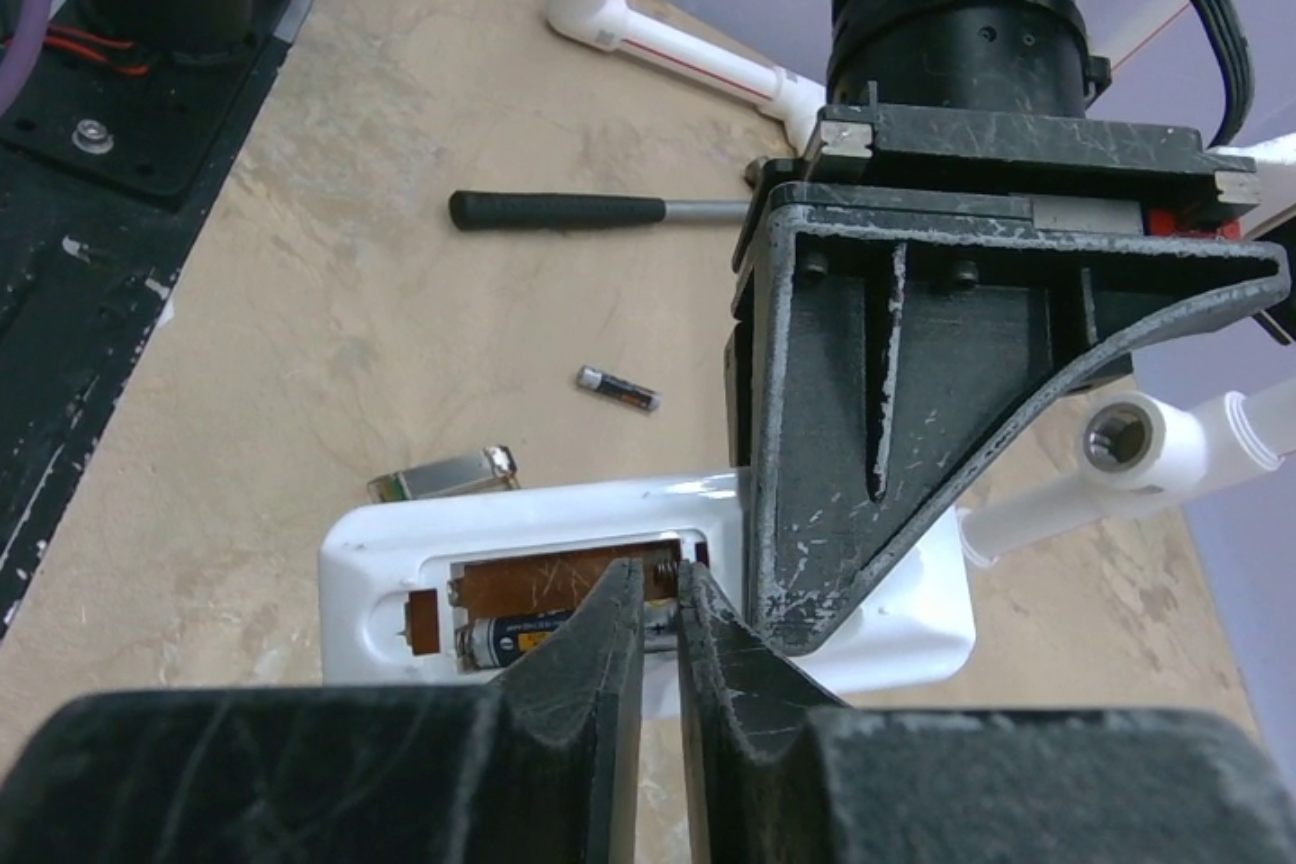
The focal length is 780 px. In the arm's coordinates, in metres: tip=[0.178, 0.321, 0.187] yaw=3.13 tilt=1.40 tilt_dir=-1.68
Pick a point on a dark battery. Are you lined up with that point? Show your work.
Dark battery: at (495, 639)
Spot straight below the gripper: (434, 744)
Offset right in the image: about -0.024 m, ignoring height (the point only appears right of the landing spot because of the viewpoint)
Offset up in the image: about -0.008 m, ignoring height (the point only appears above the landing spot because of the viewpoint)
Image right, in the arm's axes = (cos(yaw), sin(yaw)) = (cos(3.13), sin(3.13)) = (-1.000, 0.012)
Image up, in the arm's axes = (-sin(yaw), cos(yaw)) = (-0.012, -1.000)
Move = offset right * image right + offset up * image up = -0.024 * (-1.000, 0.012) + (-0.008) * (-0.012, -1.000) = (0.024, 0.008) m
Goal = tip + move = (0.178, 0.321) + (0.024, 0.008) = (0.202, 0.329) m
Distance to move = sqrt(0.024^2 + 0.008^2) = 0.025 m
Lined up (within 0.02 m)? 0.025 >= 0.02, so no
